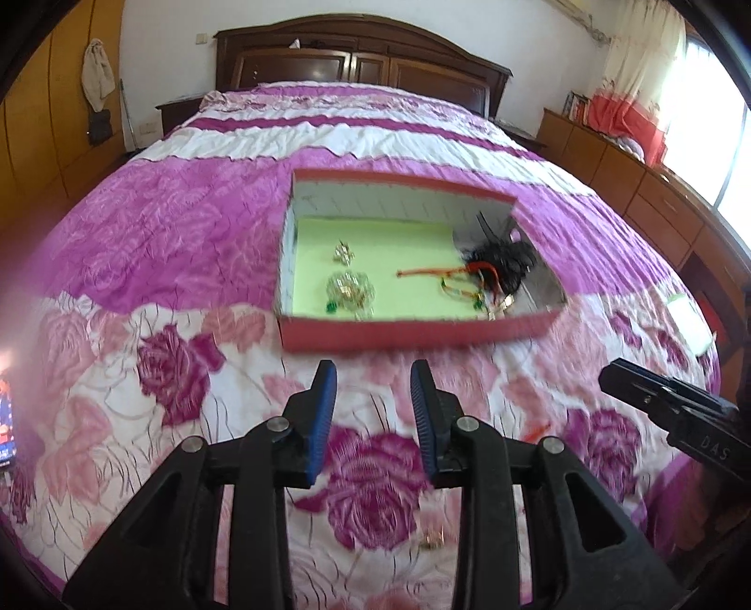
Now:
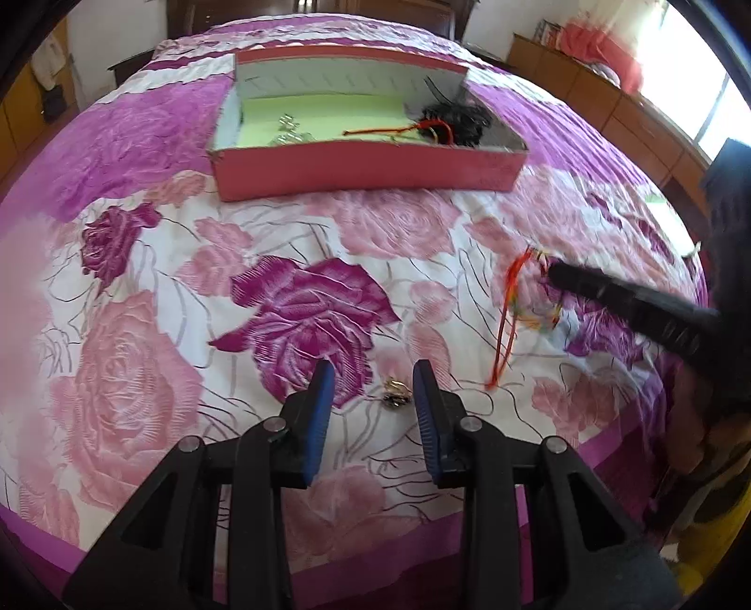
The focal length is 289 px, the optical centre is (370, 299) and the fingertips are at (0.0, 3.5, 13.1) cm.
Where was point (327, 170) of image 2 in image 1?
[387, 339]
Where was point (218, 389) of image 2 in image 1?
[298, 539]
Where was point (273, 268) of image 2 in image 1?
[339, 437]
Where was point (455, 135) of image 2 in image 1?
[500, 280]
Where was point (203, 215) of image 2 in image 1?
[269, 368]
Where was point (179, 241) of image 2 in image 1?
[247, 394]
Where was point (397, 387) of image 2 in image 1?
[434, 535]
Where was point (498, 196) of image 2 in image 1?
[533, 346]
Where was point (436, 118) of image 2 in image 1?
[484, 261]
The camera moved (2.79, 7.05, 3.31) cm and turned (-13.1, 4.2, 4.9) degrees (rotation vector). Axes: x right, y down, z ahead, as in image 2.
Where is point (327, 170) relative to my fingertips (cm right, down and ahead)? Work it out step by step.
Same point in image 1: (387, 339)
Lens distortion: too large to triangulate
Estimated depth: about 18.8 cm
Right of the camera: about -3.1 cm
Down from the camera: about -9.1 cm
Offset = (right, down, depth) - fingertips = (-3.1, -9.1, 18.8) - (0.0, 3.5, 13.1) = (-3.1, -12.6, 5.7) cm
Between the fingers? no
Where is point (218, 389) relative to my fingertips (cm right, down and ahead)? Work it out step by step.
Same point in image 1: (298, 539)
Lens distortion: large, but it mostly cancels out here
With the camera's turn undone = (298, 539) rotated by (13.1, -4.2, -4.9) degrees = (303, 452)
Parallax in x = 303 - 218 = 85 px
Pixels from centre = 303 - 370 = -67 px
Depth = (focal length * move right - pixels from centre * move ahead) / parallax = (289 * 2.79 - (-67) * 3.31) / 85 = (806.31 - (-221.77)) / 85 = 1028.08 / 85 = 12.1 cm
Right of the camera: about -7.4 cm
Down from the camera: about 4.4 cm
Offset = (right, down, depth) - fingertips = (-7.4, 4.4, 12.1) - (0.0, 3.5, 13.1) = (-7.4, 0.9, -1.0) cm
Between the fingers? no
